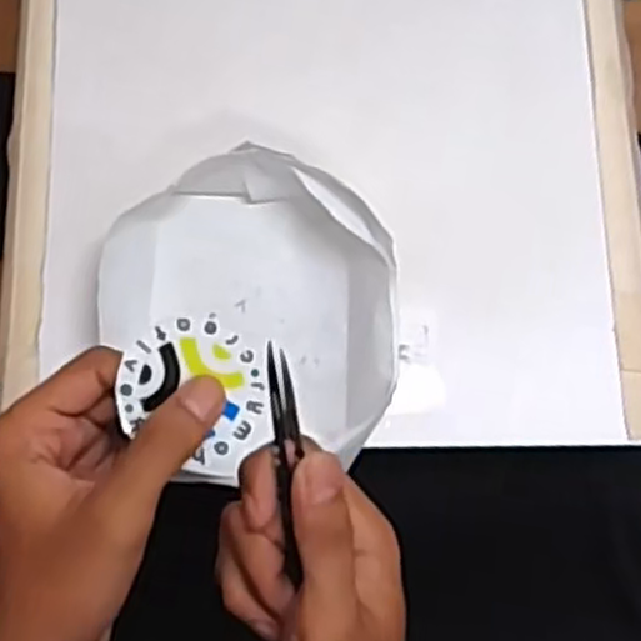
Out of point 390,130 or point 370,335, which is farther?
point 390,130

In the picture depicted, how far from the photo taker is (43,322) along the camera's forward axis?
1.842ft

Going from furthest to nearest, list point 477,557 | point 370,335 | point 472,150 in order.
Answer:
point 477,557 → point 472,150 → point 370,335

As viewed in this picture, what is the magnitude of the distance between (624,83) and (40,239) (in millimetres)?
390

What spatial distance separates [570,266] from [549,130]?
0.090 m

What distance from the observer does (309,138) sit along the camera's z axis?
601mm

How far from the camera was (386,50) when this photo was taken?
0.613 m

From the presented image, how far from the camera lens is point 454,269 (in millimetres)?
574

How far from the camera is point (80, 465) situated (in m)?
0.390

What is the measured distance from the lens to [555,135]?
1.964ft

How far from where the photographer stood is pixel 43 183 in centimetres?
58.3

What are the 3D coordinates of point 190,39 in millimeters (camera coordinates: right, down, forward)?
(-87, -188, 614)

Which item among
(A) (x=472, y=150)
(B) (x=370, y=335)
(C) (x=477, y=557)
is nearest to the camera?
(B) (x=370, y=335)

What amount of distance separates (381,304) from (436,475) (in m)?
0.213

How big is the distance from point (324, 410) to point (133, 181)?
188mm

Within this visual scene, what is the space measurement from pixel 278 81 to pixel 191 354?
30.7 centimetres

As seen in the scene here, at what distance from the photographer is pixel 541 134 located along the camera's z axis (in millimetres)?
598

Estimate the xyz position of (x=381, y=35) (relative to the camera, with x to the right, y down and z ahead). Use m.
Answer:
(0.040, -0.190, 0.616)

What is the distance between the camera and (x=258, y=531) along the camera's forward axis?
1.221 feet

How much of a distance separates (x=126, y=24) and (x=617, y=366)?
38.1cm

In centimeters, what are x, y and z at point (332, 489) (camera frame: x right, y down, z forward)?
(0.4, 6.3, 36.0)
